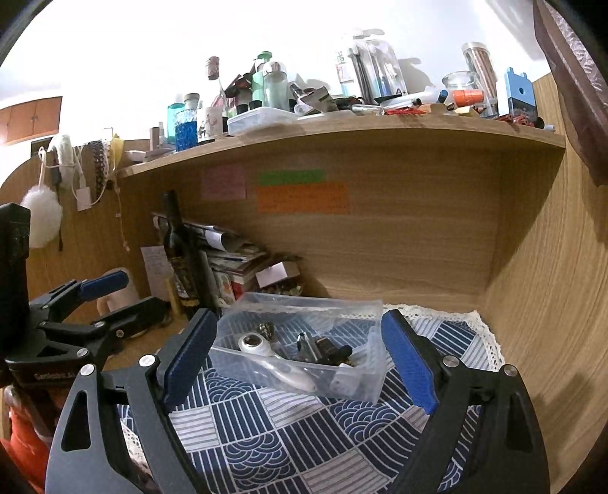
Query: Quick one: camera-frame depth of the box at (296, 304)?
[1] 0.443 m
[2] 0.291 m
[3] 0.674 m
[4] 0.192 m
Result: 1
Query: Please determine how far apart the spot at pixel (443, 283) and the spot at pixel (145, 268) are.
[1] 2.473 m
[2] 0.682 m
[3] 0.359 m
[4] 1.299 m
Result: 2
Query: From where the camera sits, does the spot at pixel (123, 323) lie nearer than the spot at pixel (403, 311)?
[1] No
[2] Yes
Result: 2
